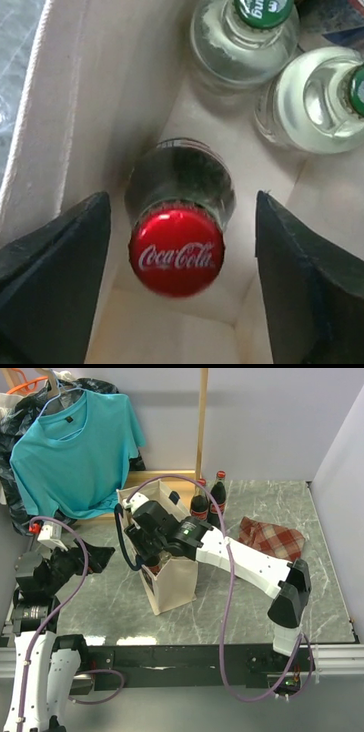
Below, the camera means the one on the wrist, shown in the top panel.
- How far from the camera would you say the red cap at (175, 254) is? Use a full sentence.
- From the lens, the red cap at (175, 254) is about 123 mm away.
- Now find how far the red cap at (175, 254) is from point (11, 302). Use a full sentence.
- As the crow flies, point (11, 302) to the red cap at (175, 254) is 55 mm.
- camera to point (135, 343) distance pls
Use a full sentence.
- The camera is separated from point (135, 343) by 281 mm.
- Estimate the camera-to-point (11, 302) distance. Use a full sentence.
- Looking through the camera, point (11, 302) is about 75 mm away.
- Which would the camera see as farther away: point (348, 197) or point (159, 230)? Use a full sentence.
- Comparing point (159, 230) and point (348, 197), the more distant object is point (348, 197).
